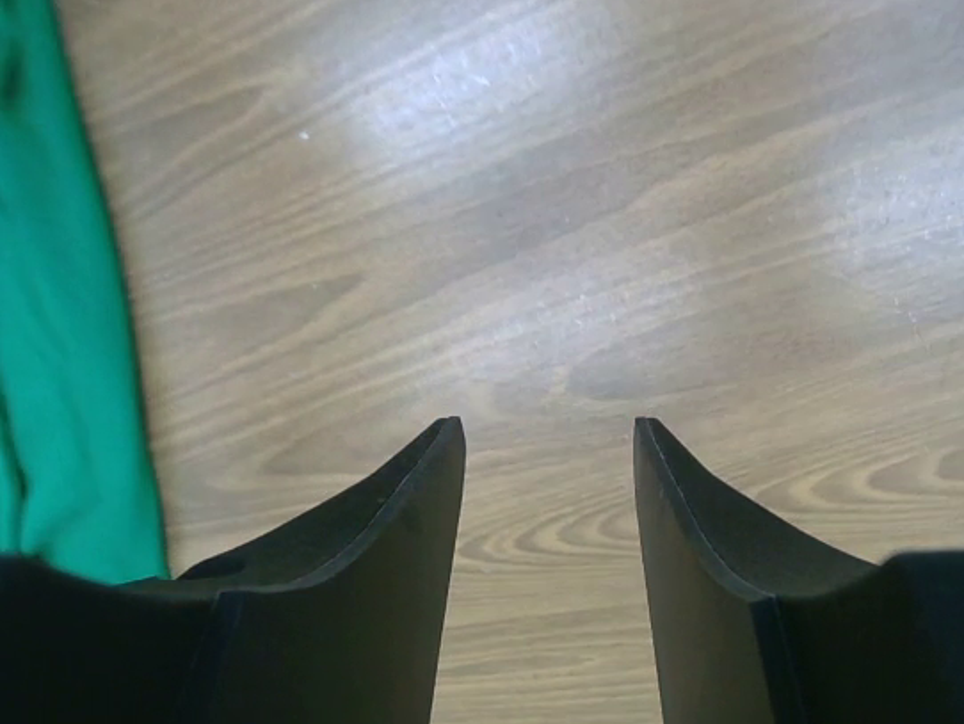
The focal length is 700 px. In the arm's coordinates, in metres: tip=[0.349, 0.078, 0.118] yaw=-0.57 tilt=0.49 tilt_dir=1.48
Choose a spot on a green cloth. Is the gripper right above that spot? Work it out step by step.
Green cloth: at (80, 511)
Spot straight below the gripper: (627, 273)
Gap right in the image ≈ -0.286 m
Gap up in the image ≈ -0.151 m
Image right, in the arm's axes = (cos(yaw), sin(yaw)) = (cos(-0.57), sin(-0.57)) = (0.842, -0.540)
Image up, in the arm's axes = (-sin(yaw), cos(yaw)) = (0.540, 0.842)
Move = gap right × image right + gap up × image up = -0.286 × (0.842, -0.540) + (-0.151) × (0.540, 0.842) = (-0.322, 0.027) m
New position = tip + move = (0.349, 0.078) + (-0.322, 0.027) = (0.027, 0.105) m
Length of the move = √((-0.322)² + 0.027²) = 0.323 m
Lined up (within 0.02 m)? 0.323 ≥ 0.02, so no
